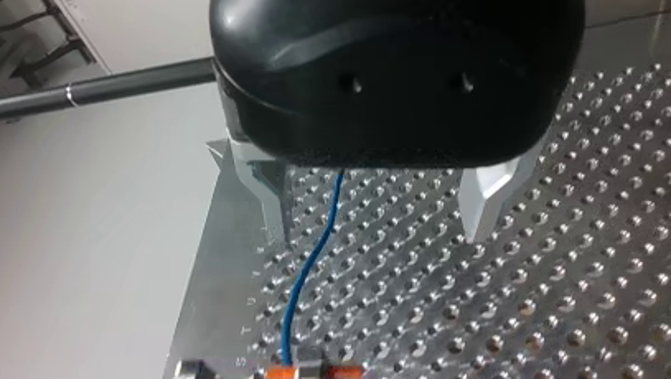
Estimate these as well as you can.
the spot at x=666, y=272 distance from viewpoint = 26.6 centimeters
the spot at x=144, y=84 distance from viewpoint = 61.6 centimeters
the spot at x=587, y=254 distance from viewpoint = 28.4 centimeters
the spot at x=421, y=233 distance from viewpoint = 32.3 centimeters
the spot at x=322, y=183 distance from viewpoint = 37.8 centimeters
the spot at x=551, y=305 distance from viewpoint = 27.0 centimeters
